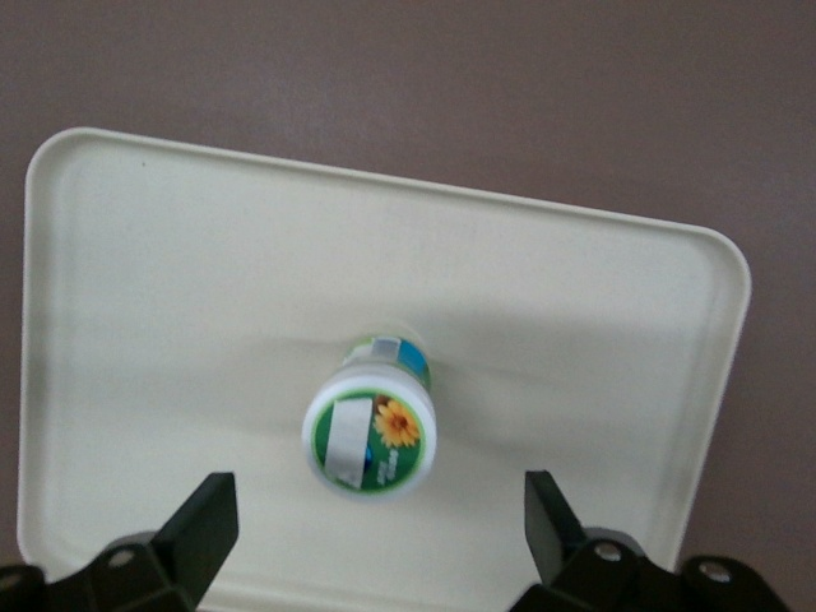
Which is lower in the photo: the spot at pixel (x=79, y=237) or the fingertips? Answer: the fingertips
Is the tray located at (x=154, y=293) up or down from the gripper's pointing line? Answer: up
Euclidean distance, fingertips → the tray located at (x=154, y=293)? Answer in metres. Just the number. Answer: 0.190
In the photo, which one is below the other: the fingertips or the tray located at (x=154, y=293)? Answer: the fingertips
